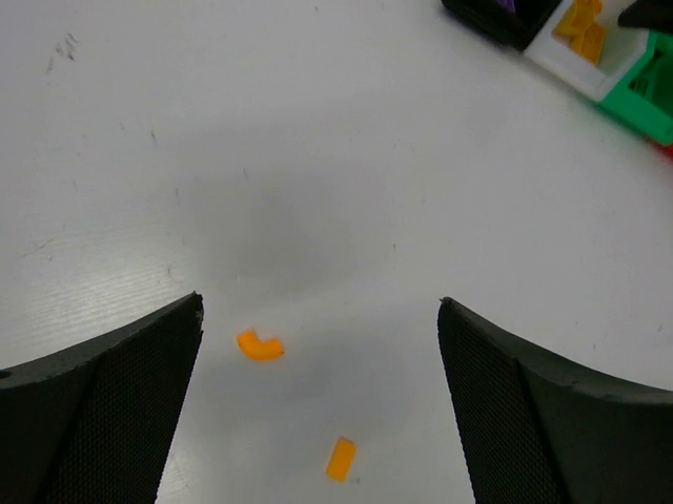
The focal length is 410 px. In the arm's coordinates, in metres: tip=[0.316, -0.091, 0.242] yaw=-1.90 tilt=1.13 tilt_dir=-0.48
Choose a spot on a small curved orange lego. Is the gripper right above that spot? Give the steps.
Small curved orange lego: pixel (258, 351)
Where the gripper would land: (251, 329)
Gap right in the picture ≈ 0.006 m
Gap up in the picture ≈ -0.019 m
Picture right, in the arm's axes = (cos(yaw), sin(yaw)) = (cos(-1.90), sin(-1.90)) = (-0.323, -0.946)
Picture up, in the arm's axes = (-sin(yaw), cos(yaw)) = (0.946, -0.323)
Move = gap right * picture right + gap up * picture up = 0.006 * (-0.323, -0.946) + (-0.019) * (0.946, -0.323) = (-0.020, 0.000) m
New position = tip + move = (0.316, -0.091) + (-0.020, 0.000) = (0.296, -0.091) m
Length of the move = sqrt((-0.020)^2 + 0.000^2) = 0.02000 m
Lined up (within 0.02 m)? 0.02000 >= 0.02, so no
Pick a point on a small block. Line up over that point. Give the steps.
Small block: pixel (344, 450)
Where the gripper would land: (251, 329)
Gap right in the picture ≈ 0.089 m
Gap up in the picture ≈ -0.105 m
Picture right, in the arm's axes = (cos(yaw), sin(yaw)) = (cos(-1.90), sin(-1.90)) = (-0.323, -0.946)
Picture up, in the arm's axes = (-sin(yaw), cos(yaw)) = (0.946, -0.323)
Move = gap right * picture right + gap up * picture up = 0.089 * (-0.323, -0.946) + (-0.105) * (0.946, -0.323) = (-0.128, -0.050) m
New position = tip + move = (0.316, -0.091) + (-0.128, -0.050) = (0.188, -0.141) m
Length of the move = sqrt((-0.128)^2 + (-0.050)^2) = 0.137 m
Lined up before the move (within 0.02 m)? 0.137 >= 0.02, so no
